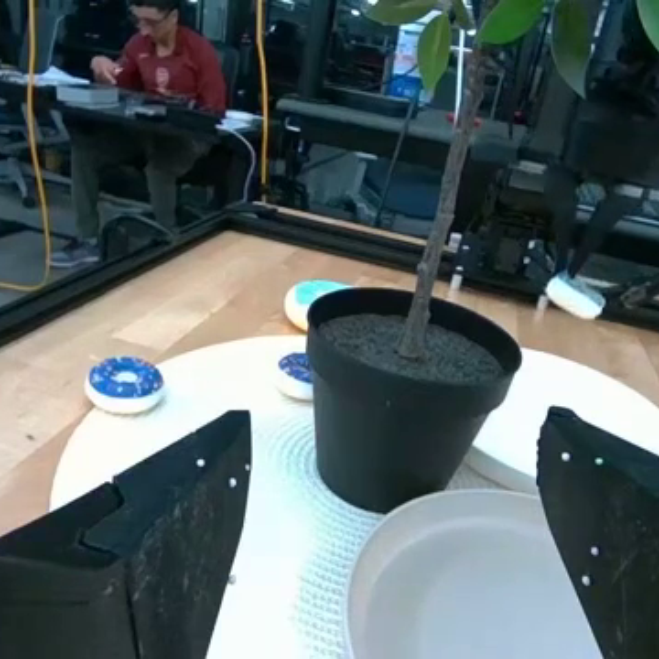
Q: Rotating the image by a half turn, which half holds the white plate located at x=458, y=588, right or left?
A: Left.
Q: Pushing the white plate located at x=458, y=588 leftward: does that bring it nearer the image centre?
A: Yes.
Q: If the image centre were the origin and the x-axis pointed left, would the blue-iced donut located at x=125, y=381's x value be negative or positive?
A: Positive.
